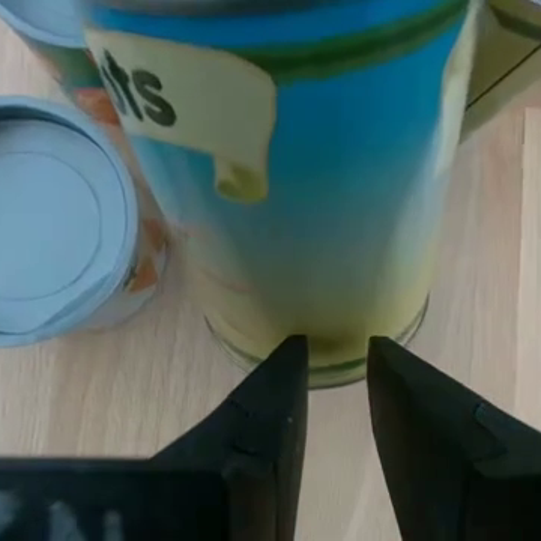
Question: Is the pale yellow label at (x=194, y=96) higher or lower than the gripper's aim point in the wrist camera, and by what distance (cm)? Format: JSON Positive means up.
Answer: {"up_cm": 5.4}

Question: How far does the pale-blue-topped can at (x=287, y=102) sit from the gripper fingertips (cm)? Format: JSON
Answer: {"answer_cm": 6.2}

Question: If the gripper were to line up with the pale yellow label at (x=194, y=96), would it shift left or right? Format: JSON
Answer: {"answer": "left"}

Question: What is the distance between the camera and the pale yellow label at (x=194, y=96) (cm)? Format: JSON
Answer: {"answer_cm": 6.4}

